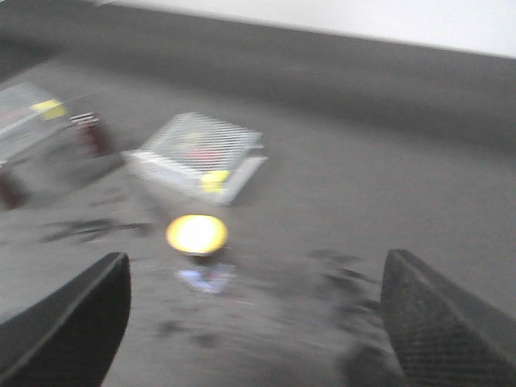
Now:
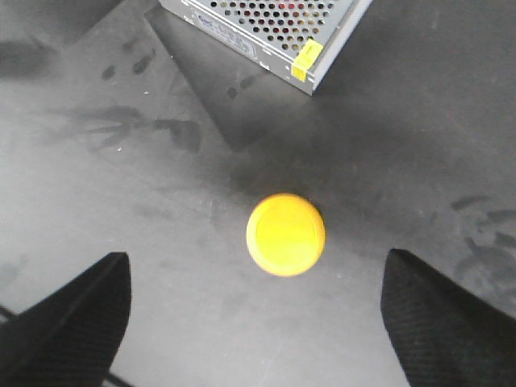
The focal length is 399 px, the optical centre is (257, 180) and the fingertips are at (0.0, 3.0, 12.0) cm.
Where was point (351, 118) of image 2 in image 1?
[251, 216]
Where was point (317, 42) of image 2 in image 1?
[223, 170]
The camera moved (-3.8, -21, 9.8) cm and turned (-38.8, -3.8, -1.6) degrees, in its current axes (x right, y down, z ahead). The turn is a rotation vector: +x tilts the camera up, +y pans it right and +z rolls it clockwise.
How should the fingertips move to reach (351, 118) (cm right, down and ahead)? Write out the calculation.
In image 1: (251, 216)
Lens distortion: small
Without the rotation = (251, 216) rotated by (38.8, 3.8, 1.6) degrees = (283, -86)
Shift in y = -86 - 118 = -204 px
Pixels from centre = -86 - 180 = -266 px
Depth = (focal length * move down - pixels from centre * move ahead) / shift = (399 * (-21) - (-266) * 9.8) / (-204) = (-8379 - (-2606.8)) / (-204) = -5772.2 / (-204) = 28.3 cm
Right of the camera = (x - centre x) * depth / focal length = (351 - 257) * 28.3 / 399 = 6.7 cm
Down from the camera = (y - centre y) * depth / focal length = (118 - 180) * 28.3 / 399 = -4.4 cm
From the fingertips = (right, down, depth) - fingertips = (6.7, -4.4, 28.3) - (0.0, 3.0, 12.0) = (6.7, -7.4, 16.3) cm
Between the fingers? no
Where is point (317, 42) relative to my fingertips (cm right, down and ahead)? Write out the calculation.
In image 1: (223, 170)
Lens distortion: small
Without the rotation = (223, 170) rotated by (38.8, 3.8, 1.6) degrees = (249, -158)
Shift in y = -158 - 42 = -200 px
Pixels from centre = -158 - 180 = -338 px
Depth = (focal length * move down - pixels from centre * move ahead) / shift = (399 * (-21) - (-338) * 9.8) / (-200) = (-8379 - (-3312.4)) / (-200) = -5066.6 / (-200) = 25.3 cm
Right of the camera = (x - centre x) * depth / focal length = (317 - 257) * 25.3 / 399 = 3.8 cm
Down from the camera = (y - centre y) * depth / focal length = (42 - 180) * 25.3 / 399 = -8.8 cm
From the fingertips = (right, down, depth) - fingertips = (3.8, -8.8, 25.3) - (0.0, 3.0, 12.0) = (3.8, -11.8, 13.3) cm
Between the fingers? no
